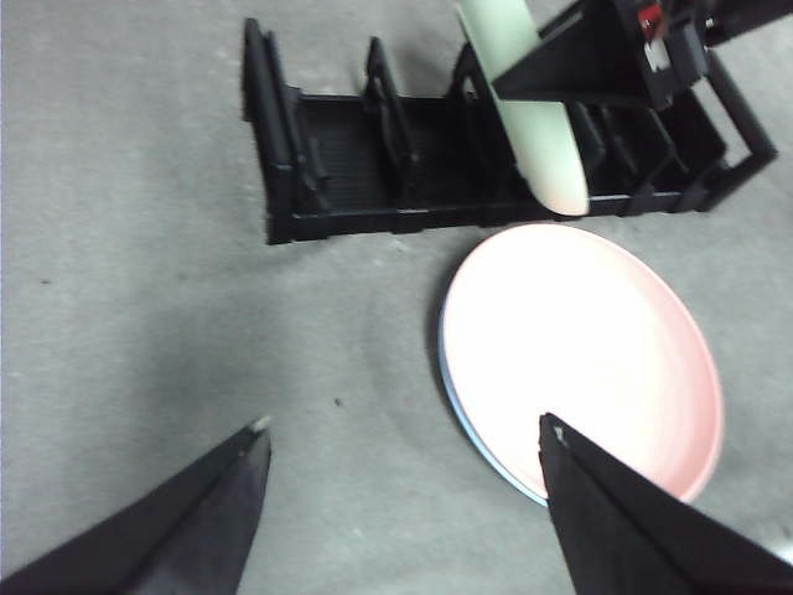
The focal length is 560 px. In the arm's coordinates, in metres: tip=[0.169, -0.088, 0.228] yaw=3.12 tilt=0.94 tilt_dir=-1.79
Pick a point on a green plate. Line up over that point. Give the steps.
Green plate: pixel (539, 138)
Going straight down, the gripper lands at: (303, 559)
Gap right in the picture ≈ 0.098 m
Gap up in the picture ≈ 0.202 m
Picture right, in the arm's axes = (cos(yaw), sin(yaw)) = (cos(3.12), sin(3.12)) = (-1.000, 0.022)
Picture up, in the arm's axes = (-sin(yaw), cos(yaw)) = (-0.022, -1.000)
Move = gap right · picture right + gap up · picture up = 0.098 · (-1.000, 0.022) + 0.202 · (-0.022, -1.000) = (-0.102, -0.200) m
Target = tip + move = (0.169, -0.088) + (-0.102, -0.200) = (0.067, -0.288) m
Distance to move = √((-0.102)² + (-0.200)²) = 0.225 m
Already lined up (within 0.02 m)? 0.225 ≥ 0.02, so no
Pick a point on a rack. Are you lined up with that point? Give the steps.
Rack: pixel (348, 174)
Going straight down, the gripper lands at: (303, 559)
Gap right in the picture ≈ 0.006 m
Gap up in the picture ≈ 0.255 m
Picture right, in the arm's axes = (cos(yaw), sin(yaw)) = (cos(3.12), sin(3.12)) = (-1.000, 0.022)
Picture up, in the arm's axes = (-sin(yaw), cos(yaw)) = (-0.022, -1.000)
Move = gap right · picture right + gap up · picture up = 0.006 · (-1.000, 0.022) + 0.255 · (-0.022, -1.000) = (-0.012, -0.255) m
Target = tip + move = (0.169, -0.088) + (-0.012, -0.255) = (0.157, -0.343) m
Distance to move = √((-0.012)² + (-0.255)²) = 0.255 m
Lined up (within 0.02 m)? 0.255 ≥ 0.02, so no
